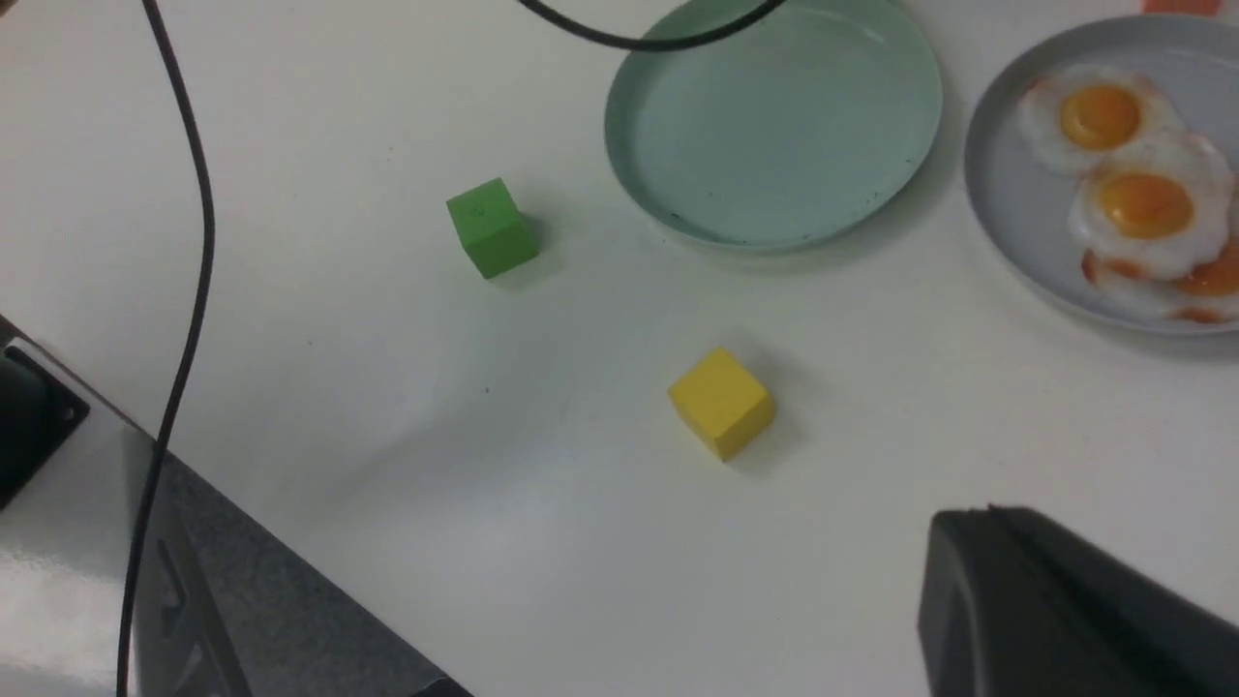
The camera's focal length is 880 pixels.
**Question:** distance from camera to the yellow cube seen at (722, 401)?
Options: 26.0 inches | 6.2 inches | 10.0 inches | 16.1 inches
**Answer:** 16.1 inches

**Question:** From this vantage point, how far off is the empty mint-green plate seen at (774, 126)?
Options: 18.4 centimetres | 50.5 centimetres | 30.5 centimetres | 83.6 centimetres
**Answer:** 50.5 centimetres

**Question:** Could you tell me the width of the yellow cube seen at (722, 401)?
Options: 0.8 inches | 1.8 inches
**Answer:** 1.8 inches

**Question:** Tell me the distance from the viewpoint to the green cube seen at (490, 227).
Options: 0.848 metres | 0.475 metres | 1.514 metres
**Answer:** 0.475 metres

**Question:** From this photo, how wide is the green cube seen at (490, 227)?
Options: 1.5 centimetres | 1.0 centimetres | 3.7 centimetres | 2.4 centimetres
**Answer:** 3.7 centimetres

